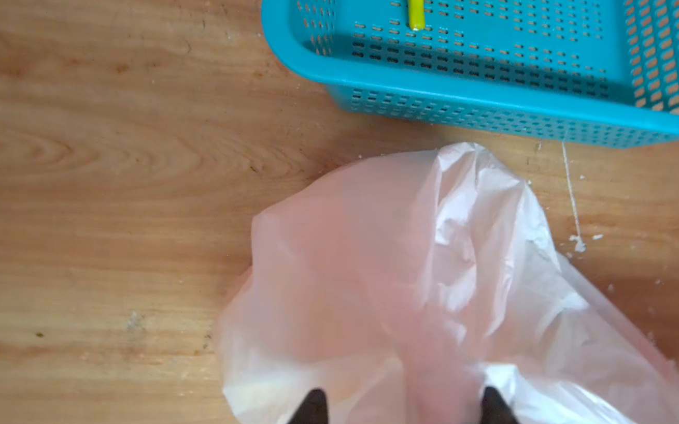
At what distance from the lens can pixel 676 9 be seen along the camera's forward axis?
258 mm

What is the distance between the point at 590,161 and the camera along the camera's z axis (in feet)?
0.96

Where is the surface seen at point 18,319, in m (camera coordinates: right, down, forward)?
(-0.197, 0.063, 0.261)

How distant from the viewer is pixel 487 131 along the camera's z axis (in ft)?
0.96

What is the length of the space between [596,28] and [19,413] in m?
0.54

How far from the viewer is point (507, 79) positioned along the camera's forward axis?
0.30 m

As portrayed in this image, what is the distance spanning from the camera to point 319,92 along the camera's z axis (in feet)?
0.97

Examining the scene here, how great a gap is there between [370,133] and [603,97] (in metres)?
0.23

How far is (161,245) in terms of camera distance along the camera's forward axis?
0.27 meters

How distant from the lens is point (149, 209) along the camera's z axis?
0.28 metres

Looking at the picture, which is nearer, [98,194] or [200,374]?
[200,374]

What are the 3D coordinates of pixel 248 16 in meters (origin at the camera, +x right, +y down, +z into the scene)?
(-0.072, -0.153, 0.307)

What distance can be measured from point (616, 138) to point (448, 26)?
17.3 centimetres

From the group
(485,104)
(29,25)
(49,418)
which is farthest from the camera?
(29,25)

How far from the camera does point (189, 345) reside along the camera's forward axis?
10.18 inches

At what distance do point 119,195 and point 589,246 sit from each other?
375 millimetres

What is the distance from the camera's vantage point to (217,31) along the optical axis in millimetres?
304

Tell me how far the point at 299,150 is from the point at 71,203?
156 mm

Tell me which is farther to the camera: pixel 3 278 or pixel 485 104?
pixel 3 278

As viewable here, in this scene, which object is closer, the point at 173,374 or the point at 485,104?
the point at 485,104

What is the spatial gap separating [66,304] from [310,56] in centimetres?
22.1

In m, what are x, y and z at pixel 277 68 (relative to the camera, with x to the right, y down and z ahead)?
(-0.048, -0.111, 0.299)

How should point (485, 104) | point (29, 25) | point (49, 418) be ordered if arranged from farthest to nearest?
point (29, 25), point (49, 418), point (485, 104)
